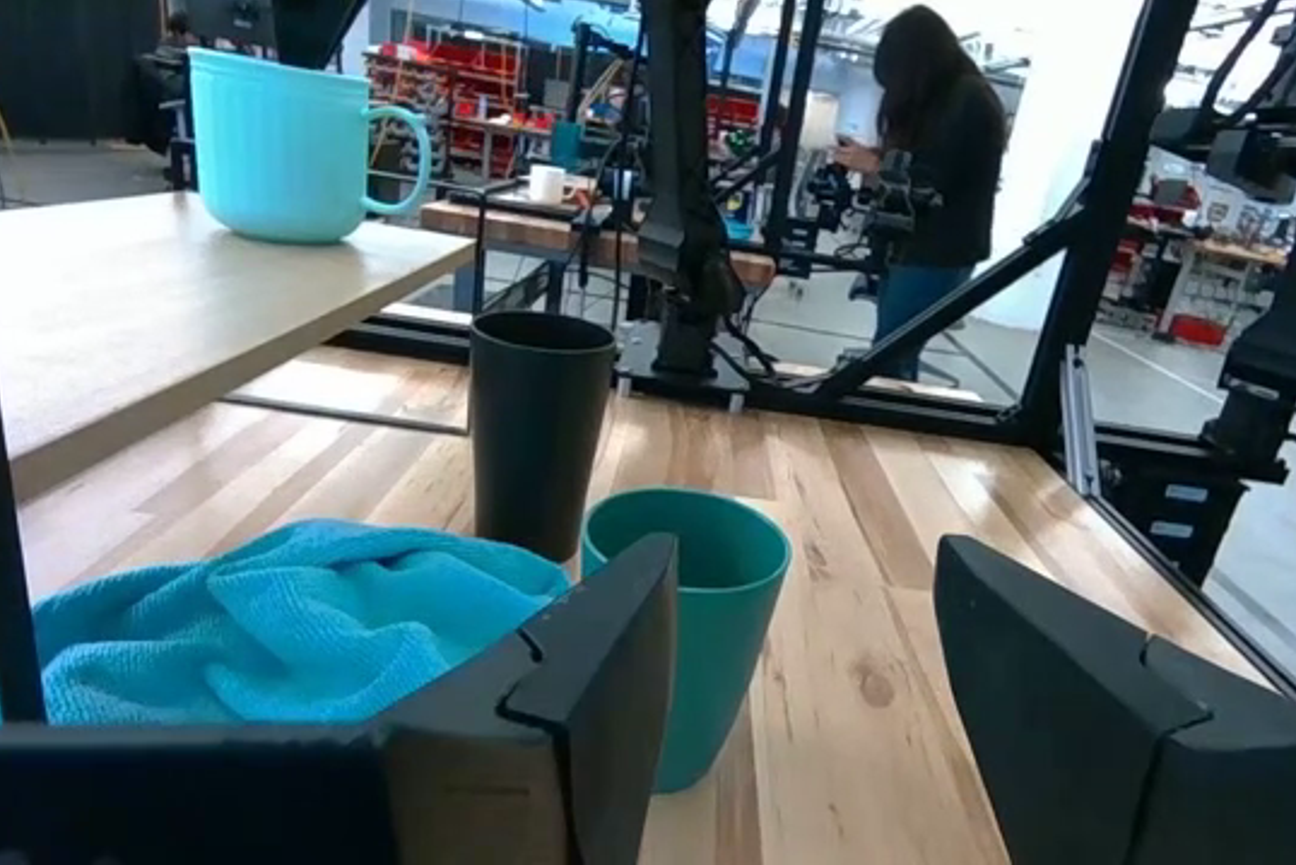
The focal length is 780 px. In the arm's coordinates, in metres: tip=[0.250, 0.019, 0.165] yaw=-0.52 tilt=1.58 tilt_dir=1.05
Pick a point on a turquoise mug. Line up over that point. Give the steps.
Turquoise mug: at (280, 116)
Going straight down, the gripper lands: below the image
Offset right in the image ≈ -0.260 m
Offset up in the image ≈ 0.331 m
Image right, in the arm's axes = (cos(yaw), sin(yaw)) = (cos(-0.52), sin(-0.52)) = (0.868, -0.497)
Image up, in the arm's axes = (-sin(yaw), cos(yaw)) = (0.497, 0.868)
Move = offset right * image right + offset up * image up = -0.260 * (0.868, -0.497) + 0.331 * (0.497, 0.868) = (-0.061, 0.417) m
Goal = tip + move = (0.250, 0.019) + (-0.061, 0.417) = (0.189, 0.436) m
Length of the move = sqrt((-0.061)^2 + 0.417^2) = 0.421 m
Lined up already (within 0.02 m)? 0.421 >= 0.02, so no
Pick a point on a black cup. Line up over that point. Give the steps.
Black cup: at (543, 355)
Going straight down, the gripper lands: below the image
Offset right in the image ≈ -0.105 m
Offset up in the image ≈ 0.281 m
Image right, in the arm's axes = (cos(yaw), sin(yaw)) = (cos(-0.52), sin(-0.52)) = (0.868, -0.497)
Image up, in the arm's axes = (-sin(yaw), cos(yaw)) = (0.497, 0.868)
Move = offset right * image right + offset up * image up = -0.105 * (0.868, -0.497) + 0.281 * (0.497, 0.868) = (0.049, 0.296) m
Goal = tip + move = (0.250, 0.019) + (0.049, 0.296) = (0.299, 0.315) m
Length of the move = sqrt(0.049^2 + 0.296^2) = 0.300 m
Lined up already (within 0.02 m)? 0.300 >= 0.02, so no
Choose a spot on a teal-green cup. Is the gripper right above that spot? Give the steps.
Teal-green cup: at (735, 550)
Going straight down, the gripper lands: below the image
Offset right in the image ≈ 0.000 m
Offset up in the image ≈ 0.193 m
Image right, in the arm's axes = (cos(yaw), sin(yaw)) = (cos(-0.52), sin(-0.52)) = (0.868, -0.497)
Image up, in the arm's axes = (-sin(yaw), cos(yaw)) = (0.497, 0.868)
Move = offset right * image right + offset up * image up = 0.000 * (0.868, -0.497) + 0.193 * (0.497, 0.868) = (0.096, 0.168) m
Goal = tip + move = (0.250, 0.019) + (0.096, 0.168) = (0.346, 0.187) m
Length of the move = sqrt(0.096^2 + 0.168^2) = 0.193 m
Lined up (within 0.02 m)? 0.193 >= 0.02, so no
